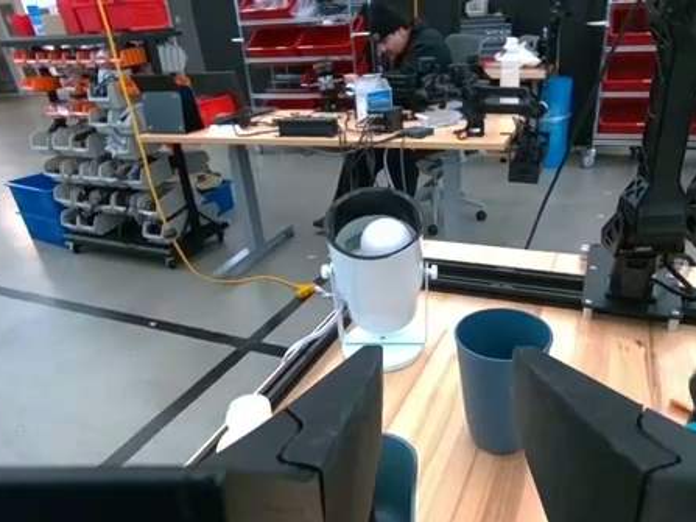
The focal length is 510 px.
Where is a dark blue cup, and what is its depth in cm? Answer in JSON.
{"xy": [499, 329], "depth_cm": 48.2}
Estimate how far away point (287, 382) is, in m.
0.575
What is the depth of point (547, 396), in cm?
8.4
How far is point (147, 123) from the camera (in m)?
2.427
